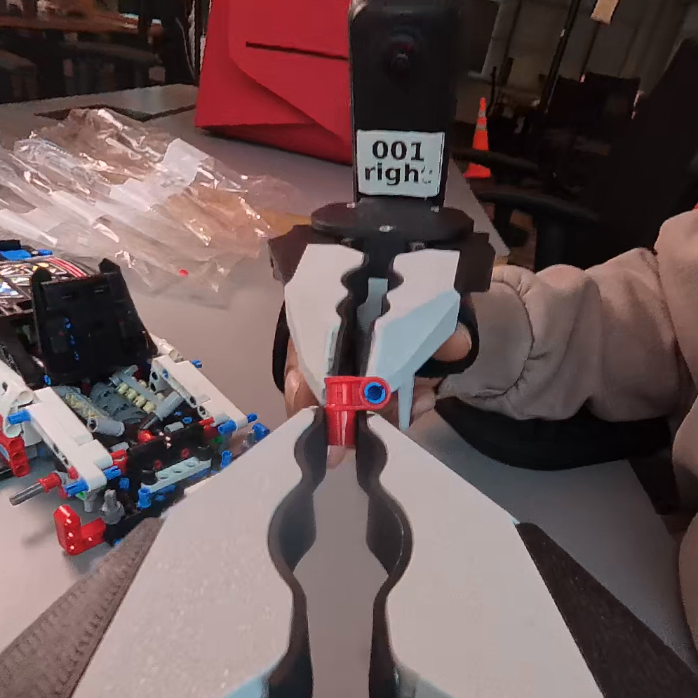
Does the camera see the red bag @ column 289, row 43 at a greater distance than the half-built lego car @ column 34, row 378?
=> Yes
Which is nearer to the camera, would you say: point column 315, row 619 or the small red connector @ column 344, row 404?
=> small red connector @ column 344, row 404
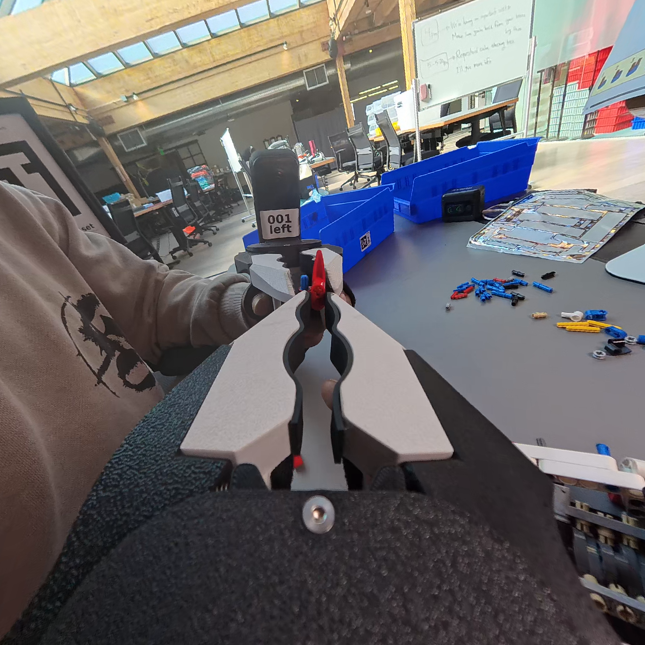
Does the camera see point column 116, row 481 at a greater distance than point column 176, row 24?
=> No
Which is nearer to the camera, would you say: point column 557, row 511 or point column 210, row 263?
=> point column 557, row 511
